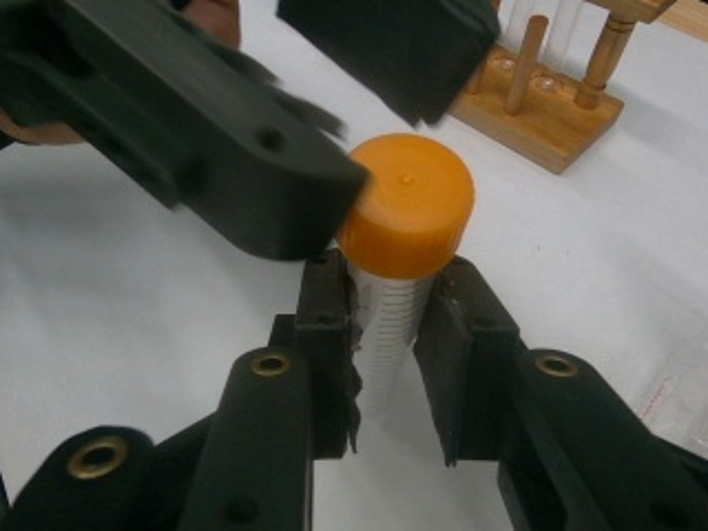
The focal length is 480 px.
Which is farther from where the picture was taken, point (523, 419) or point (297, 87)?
point (297, 87)

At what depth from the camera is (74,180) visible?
0.281 metres

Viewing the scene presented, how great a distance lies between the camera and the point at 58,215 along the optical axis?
265mm

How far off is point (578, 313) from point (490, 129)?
0.126 m

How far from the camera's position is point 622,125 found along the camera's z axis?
0.306 meters

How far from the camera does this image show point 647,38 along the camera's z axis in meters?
0.362

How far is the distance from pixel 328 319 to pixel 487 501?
14.2 cm

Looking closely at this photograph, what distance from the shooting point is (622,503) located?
0.048 metres

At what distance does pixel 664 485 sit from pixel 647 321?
0.204m

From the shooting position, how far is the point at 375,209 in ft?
0.229

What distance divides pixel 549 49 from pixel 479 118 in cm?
5.7

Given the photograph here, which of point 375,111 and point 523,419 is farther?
point 375,111

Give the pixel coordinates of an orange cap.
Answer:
(405, 200)

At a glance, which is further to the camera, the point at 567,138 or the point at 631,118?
the point at 631,118

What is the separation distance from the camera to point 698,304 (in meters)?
0.232

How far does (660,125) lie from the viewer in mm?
306

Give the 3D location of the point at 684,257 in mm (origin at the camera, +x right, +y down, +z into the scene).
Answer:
(167, -4, 248)

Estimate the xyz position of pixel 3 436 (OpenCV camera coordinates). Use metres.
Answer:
(-0.146, 0.072, 0.194)
